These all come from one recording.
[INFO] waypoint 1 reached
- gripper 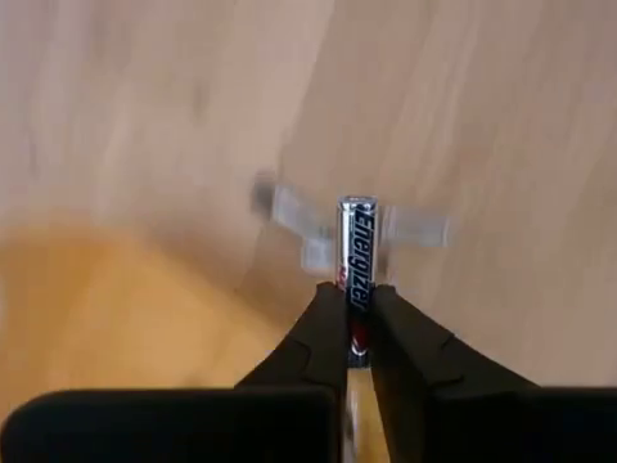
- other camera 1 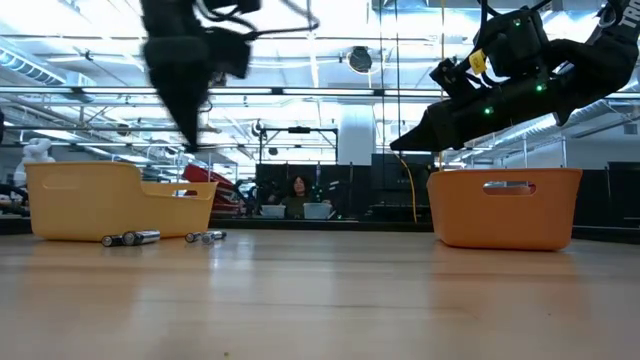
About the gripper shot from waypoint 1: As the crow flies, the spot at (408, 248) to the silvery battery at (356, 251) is 0.11 metres.
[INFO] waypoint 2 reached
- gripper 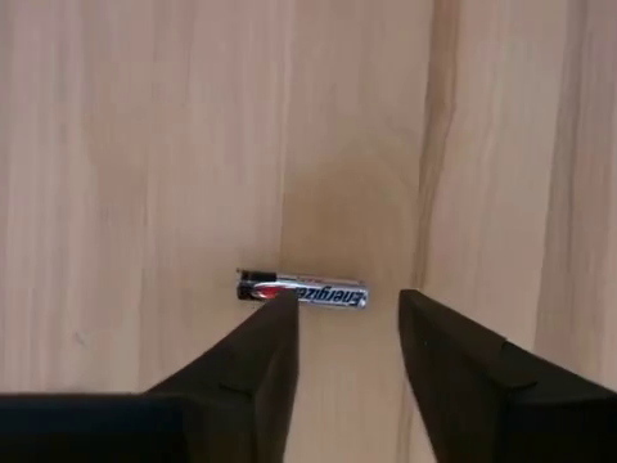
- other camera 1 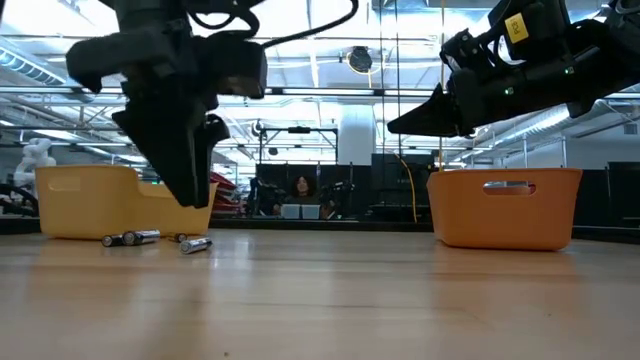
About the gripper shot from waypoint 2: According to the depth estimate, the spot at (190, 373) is 0.06 metres from the camera.
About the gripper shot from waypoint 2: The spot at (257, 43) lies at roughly 0.14 metres from the camera.
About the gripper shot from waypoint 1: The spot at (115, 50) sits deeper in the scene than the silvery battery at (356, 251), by 0.12 metres.
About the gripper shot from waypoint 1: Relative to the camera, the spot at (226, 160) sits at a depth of 0.21 metres.
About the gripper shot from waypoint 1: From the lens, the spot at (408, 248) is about 0.20 metres away.
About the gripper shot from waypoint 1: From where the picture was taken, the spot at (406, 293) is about 0.20 metres away.
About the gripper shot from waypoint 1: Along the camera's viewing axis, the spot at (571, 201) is 0.19 metres out.
